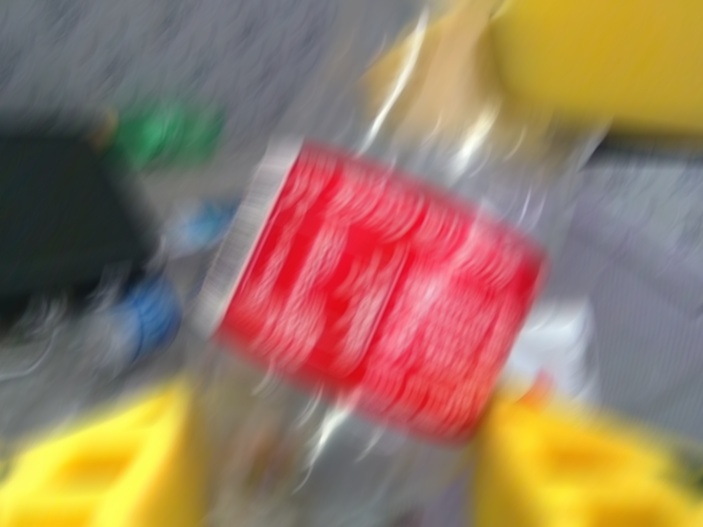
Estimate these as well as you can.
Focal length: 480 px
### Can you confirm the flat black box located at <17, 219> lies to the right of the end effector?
no

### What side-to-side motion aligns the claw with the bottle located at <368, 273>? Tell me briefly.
From here, 5 millimetres right.

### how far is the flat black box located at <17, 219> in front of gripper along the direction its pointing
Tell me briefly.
Close to 292 millimetres.

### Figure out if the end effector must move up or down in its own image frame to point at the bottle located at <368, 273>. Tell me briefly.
Move the hand up.

